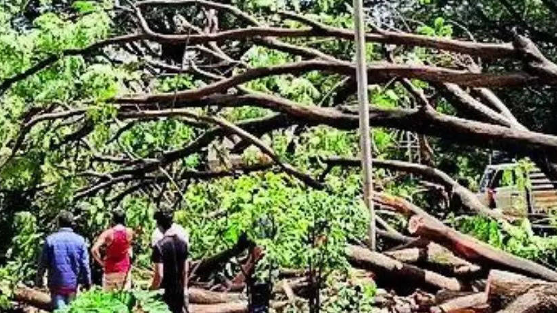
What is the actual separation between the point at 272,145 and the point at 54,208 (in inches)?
119

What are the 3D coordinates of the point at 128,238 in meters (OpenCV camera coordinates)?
(-1.63, 0.89, 11.18)

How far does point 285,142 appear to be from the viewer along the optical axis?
14.1 meters

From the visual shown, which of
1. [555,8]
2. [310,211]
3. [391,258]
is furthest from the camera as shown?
[555,8]

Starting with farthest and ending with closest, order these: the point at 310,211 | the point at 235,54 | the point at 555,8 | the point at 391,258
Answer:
the point at 555,8, the point at 235,54, the point at 391,258, the point at 310,211

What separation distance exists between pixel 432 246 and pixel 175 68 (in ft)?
13.9

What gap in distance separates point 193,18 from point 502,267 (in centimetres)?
1112

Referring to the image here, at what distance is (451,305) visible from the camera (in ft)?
37.1

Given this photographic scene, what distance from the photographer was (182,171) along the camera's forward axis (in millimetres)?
13831

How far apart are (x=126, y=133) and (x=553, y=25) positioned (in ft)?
52.7

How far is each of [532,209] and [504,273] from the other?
650cm

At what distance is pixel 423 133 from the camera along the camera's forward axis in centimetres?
1233

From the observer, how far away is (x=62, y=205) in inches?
514

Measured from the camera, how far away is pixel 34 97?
42.6ft

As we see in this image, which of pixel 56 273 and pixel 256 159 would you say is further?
pixel 256 159

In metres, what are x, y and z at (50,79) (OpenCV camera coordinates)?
(-2.84, -0.95, 12.83)

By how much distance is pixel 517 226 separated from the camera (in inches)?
499

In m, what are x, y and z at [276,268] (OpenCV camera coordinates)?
(-0.01, 0.83, 7.62)

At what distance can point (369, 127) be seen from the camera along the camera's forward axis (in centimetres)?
1171

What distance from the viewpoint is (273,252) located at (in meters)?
7.33

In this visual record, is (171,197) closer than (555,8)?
Yes

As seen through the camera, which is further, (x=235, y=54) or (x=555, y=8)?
(x=555, y=8)

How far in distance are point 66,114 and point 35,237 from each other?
1630 millimetres
